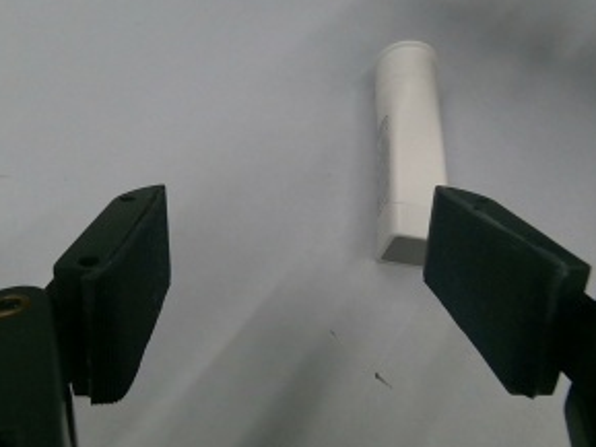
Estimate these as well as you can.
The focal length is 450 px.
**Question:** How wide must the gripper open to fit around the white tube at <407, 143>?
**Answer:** It measures about 0.021 m.

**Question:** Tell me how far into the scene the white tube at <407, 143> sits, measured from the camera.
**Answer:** The white tube at <407, 143> sits about 0.156 m away.

